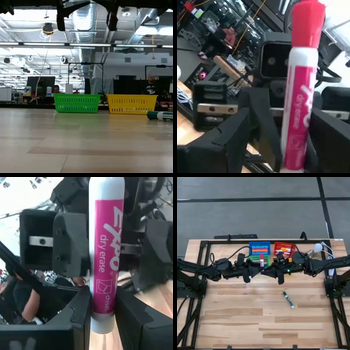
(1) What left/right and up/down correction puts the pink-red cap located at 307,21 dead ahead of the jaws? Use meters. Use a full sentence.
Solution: To face the pink-red cap located at 307,21 head-on, the hand should translate 0.012 m right and 0.060 m up.
